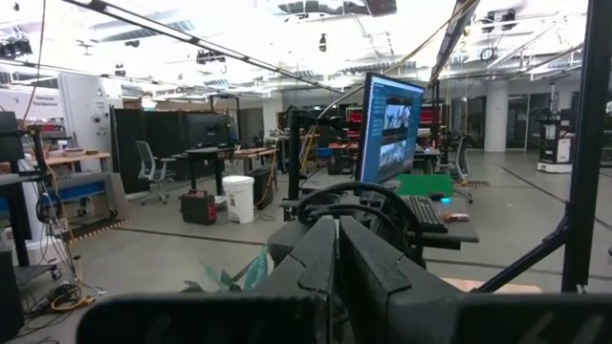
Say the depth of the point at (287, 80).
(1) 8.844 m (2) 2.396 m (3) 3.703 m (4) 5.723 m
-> 4
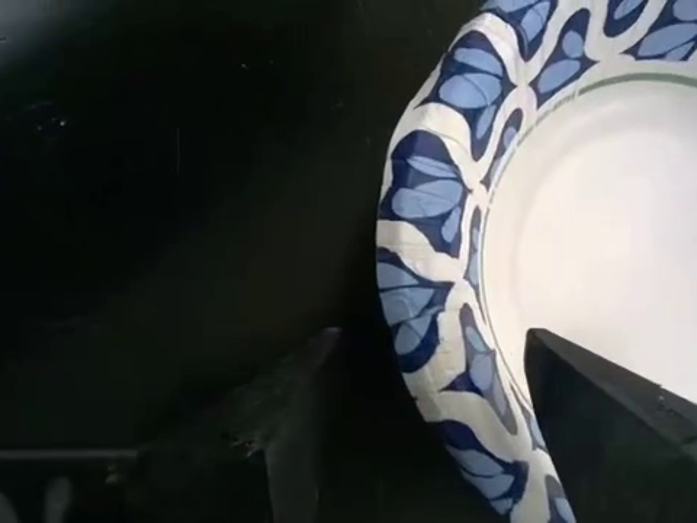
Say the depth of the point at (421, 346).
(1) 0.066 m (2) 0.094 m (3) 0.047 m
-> 2
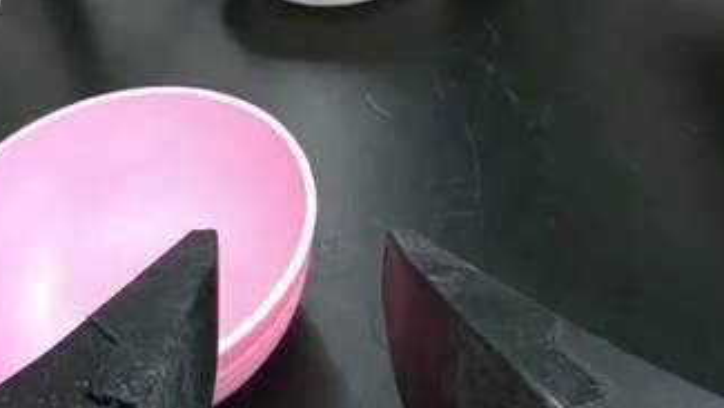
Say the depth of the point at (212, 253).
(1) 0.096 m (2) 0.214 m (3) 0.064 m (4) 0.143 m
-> 1
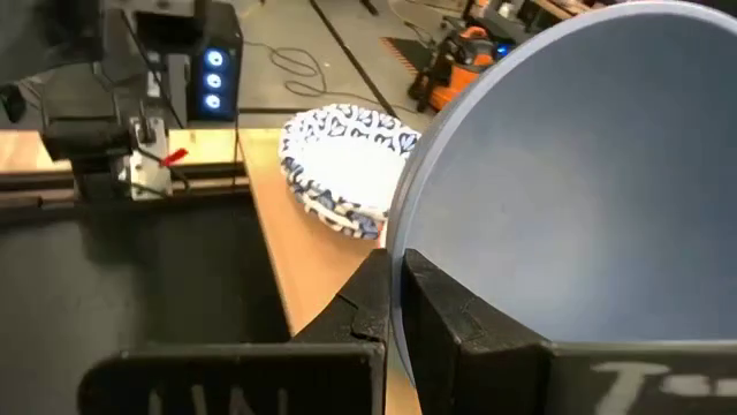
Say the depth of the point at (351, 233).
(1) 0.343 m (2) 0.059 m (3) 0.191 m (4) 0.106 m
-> 1
